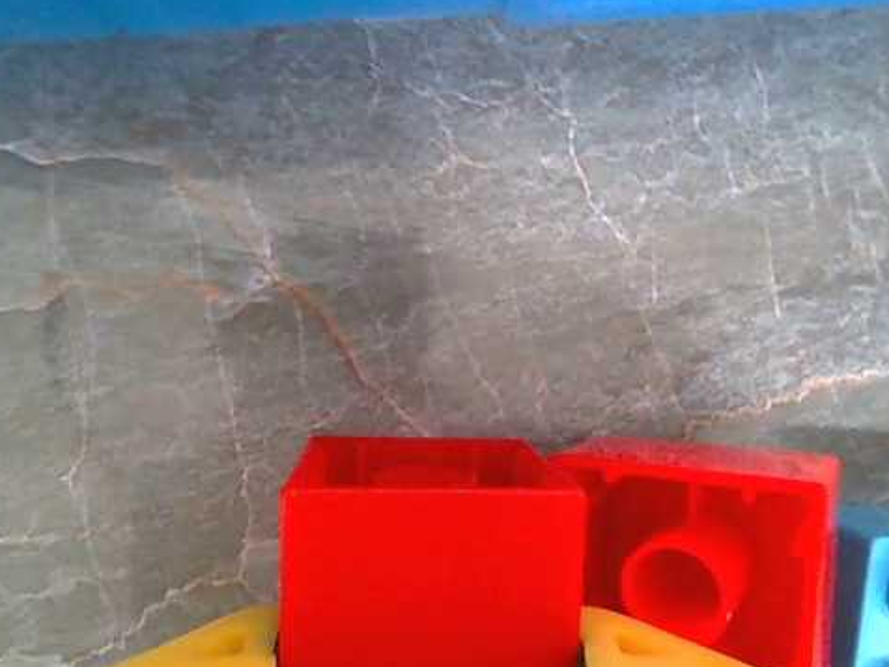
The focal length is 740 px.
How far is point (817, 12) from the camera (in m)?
0.11
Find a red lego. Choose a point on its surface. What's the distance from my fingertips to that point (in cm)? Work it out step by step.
Where the fingertips would meet: pixel (427, 651), depth ≈ 9.4 cm
Red lego: pixel (434, 553), depth ≈ 7.4 cm
Ahead = object depth − fingertip depth = 7.4 − 9.4 = -2.0 cm
Right of the fingertips ≈ 0.0 cm
Down from the fingertips ≈ -1.7 cm
Distance = √(ahead² + right² + down²) = √((-2.0)² + 0.0² + (-1.7)²) = 2.6 cm
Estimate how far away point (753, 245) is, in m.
0.11
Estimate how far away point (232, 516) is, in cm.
10.5
